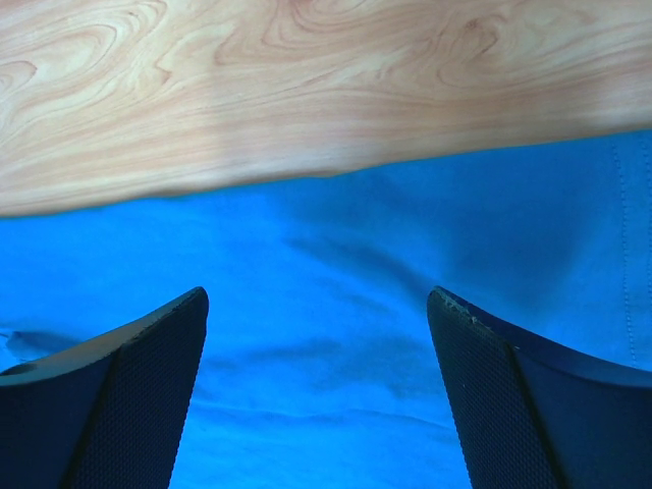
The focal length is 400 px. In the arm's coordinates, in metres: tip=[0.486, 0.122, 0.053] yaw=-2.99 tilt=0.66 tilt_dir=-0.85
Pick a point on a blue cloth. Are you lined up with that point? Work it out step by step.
Blue cloth: pixel (320, 392)
Spot straight below the gripper: (344, 269)
Offset right in the picture ≈ -0.012 m
Offset up in the picture ≈ -0.070 m
Picture right, in the arm's axes = (cos(yaw), sin(yaw)) = (cos(-2.99), sin(-2.99)) = (-0.989, -0.151)
Picture up, in the arm's axes = (-sin(yaw), cos(yaw)) = (0.151, -0.989)
Move = offset right * picture right + offset up * picture up = -0.012 * (-0.989, -0.151) + (-0.070) * (0.151, -0.989) = (0.001, 0.071) m
New position = tip + move = (0.486, 0.122) + (0.001, 0.071) = (0.487, 0.193) m
Length of the move = sqrt(0.001^2 + 0.071^2) = 0.071 m
Lined up (within 0.02 m)? 0.071 >= 0.02, so no
